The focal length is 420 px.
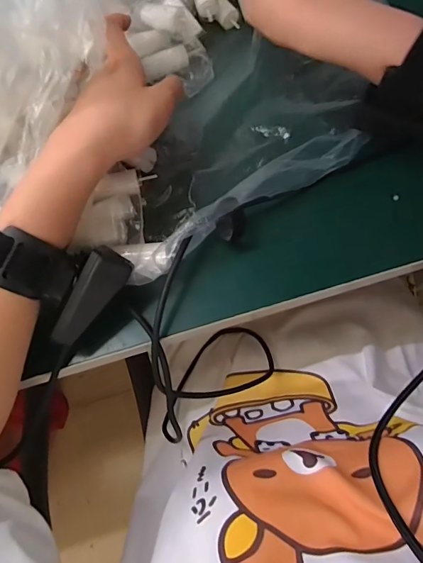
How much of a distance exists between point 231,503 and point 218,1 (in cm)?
43.8

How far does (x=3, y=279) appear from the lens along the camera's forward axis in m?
0.247

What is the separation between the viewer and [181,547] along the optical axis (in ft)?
0.835

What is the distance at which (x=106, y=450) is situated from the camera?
100.5cm

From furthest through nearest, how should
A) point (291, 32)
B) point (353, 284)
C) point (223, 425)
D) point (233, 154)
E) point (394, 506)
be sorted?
point (353, 284)
point (223, 425)
point (233, 154)
point (291, 32)
point (394, 506)

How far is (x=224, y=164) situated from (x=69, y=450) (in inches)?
34.29

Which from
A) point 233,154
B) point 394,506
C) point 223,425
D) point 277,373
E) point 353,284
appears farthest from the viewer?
point 353,284

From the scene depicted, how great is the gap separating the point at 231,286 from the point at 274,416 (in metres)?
0.146

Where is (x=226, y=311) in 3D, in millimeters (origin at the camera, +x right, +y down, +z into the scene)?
(12, 24, 340)

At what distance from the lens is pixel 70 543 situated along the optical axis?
87.0 cm

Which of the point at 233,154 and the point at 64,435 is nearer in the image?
the point at 233,154

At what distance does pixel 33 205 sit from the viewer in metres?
0.246

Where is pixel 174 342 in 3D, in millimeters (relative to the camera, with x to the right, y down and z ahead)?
(-47, 77, 535)

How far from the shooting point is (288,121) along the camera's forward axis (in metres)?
0.378

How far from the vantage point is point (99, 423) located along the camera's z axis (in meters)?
1.041

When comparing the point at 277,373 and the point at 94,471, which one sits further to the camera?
the point at 94,471

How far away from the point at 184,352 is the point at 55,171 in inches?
12.54

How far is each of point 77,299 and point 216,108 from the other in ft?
0.706

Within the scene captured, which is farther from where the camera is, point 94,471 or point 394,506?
point 94,471

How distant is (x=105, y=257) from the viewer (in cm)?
28.4

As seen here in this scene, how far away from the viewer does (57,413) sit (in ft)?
3.294

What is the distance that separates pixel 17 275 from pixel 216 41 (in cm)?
31.8

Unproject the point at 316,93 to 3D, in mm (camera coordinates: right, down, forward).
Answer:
(98, -175, 392)
